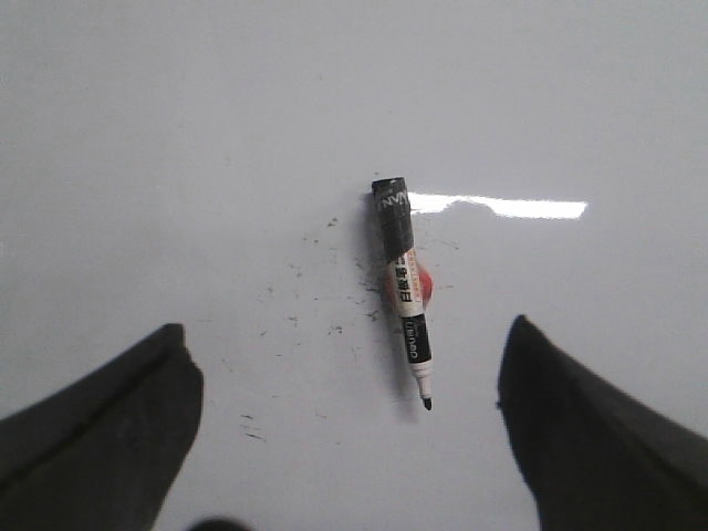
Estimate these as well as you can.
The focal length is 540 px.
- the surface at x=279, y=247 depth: 0.344 m
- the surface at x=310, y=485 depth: 0.349 m
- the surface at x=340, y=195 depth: 0.343 m
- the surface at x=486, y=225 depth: 0.343 m
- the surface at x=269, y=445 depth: 0.348 m
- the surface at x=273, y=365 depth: 0.347 m
